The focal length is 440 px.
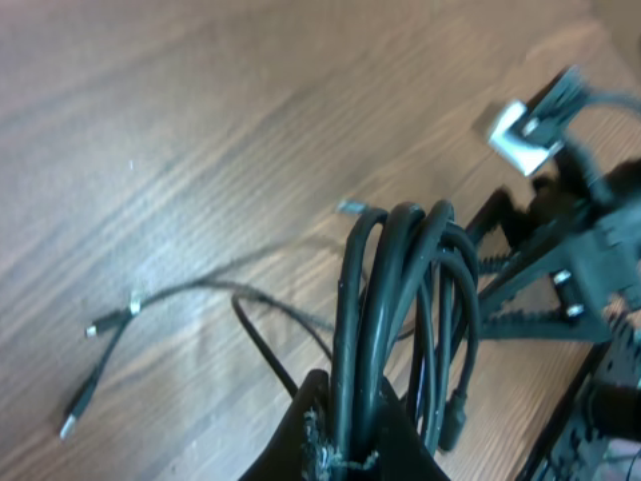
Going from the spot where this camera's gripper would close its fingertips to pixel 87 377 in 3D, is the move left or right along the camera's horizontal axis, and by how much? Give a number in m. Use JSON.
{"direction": "left", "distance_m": 0.183}

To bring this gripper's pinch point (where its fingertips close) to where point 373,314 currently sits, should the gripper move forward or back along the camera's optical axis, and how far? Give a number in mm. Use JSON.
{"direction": "back", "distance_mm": 22}

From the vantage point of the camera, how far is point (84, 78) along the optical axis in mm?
387

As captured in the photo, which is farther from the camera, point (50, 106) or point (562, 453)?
point (562, 453)

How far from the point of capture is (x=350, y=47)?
1.655 ft

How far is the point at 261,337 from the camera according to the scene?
39.7 centimetres

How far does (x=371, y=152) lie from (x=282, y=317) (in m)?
0.207

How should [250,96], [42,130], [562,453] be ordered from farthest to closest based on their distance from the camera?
[562,453] > [250,96] > [42,130]

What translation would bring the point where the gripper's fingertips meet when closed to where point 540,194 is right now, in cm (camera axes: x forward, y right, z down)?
(18.1, 13.9, -6.4)

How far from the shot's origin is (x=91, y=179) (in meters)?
0.372

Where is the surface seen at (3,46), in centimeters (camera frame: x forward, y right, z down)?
(36.9, -25.4, -15.6)

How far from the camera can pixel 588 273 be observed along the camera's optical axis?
0.211 meters

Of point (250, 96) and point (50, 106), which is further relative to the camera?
point (250, 96)

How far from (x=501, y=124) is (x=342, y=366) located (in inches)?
8.20

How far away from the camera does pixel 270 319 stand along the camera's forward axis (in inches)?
15.88

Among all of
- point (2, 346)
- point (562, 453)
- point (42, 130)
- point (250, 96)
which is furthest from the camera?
point (562, 453)

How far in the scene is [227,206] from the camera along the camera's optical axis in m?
0.410

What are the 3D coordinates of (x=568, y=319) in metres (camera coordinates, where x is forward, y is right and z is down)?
(0.226, 0.136, 0.044)

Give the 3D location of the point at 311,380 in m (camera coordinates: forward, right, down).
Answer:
(0.087, -0.002, 0.028)

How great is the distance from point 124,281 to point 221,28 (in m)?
0.266

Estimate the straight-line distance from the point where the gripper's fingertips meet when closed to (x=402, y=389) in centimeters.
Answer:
36.8

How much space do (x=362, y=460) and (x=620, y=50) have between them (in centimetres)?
94.2

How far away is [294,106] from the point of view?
45.9cm

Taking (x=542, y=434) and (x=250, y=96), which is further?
(x=542, y=434)

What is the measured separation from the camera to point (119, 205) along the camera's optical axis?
376 mm

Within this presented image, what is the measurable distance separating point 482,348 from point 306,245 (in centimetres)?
24.1

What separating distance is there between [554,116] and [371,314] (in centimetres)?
20.8
